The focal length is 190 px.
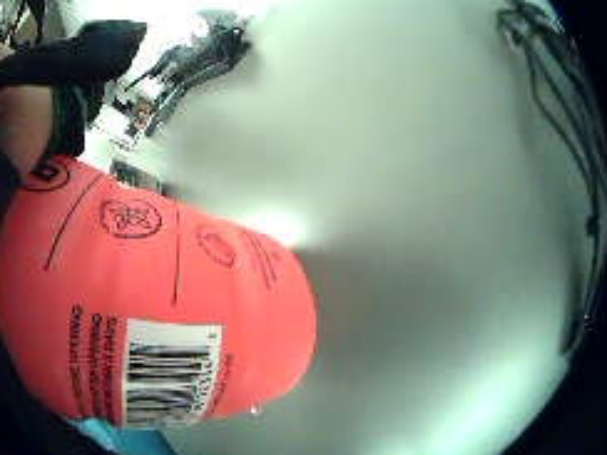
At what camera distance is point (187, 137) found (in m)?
0.177

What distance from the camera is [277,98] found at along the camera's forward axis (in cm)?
12.5

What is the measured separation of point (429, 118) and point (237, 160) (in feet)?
0.419

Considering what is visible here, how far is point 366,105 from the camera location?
92mm

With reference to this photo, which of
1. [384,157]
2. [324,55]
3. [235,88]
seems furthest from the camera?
[235,88]

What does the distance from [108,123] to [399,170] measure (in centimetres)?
62.8

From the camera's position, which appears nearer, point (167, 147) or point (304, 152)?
point (304, 152)

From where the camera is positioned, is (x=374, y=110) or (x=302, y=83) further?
(x=302, y=83)

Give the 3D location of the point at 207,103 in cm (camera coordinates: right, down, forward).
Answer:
(-11.3, -15.0, 17.6)

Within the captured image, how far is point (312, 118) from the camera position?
0.108 meters

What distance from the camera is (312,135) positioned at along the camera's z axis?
0.105 m

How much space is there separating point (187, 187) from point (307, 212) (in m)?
0.127

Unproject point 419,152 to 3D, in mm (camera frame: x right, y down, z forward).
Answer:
(56, -33, 77)

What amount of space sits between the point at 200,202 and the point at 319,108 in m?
0.118

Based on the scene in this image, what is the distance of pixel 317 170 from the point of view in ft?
0.328

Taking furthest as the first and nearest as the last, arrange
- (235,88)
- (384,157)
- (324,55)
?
1. (235,88)
2. (324,55)
3. (384,157)

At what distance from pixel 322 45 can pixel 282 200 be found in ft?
0.467

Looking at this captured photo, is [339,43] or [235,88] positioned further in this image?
[235,88]

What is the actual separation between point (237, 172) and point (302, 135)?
5.5cm

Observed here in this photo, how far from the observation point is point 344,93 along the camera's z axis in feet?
0.329

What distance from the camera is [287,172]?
0.108 meters

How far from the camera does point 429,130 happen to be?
0.247 feet

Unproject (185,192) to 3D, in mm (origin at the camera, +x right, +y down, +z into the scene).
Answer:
(-111, -31, 153)
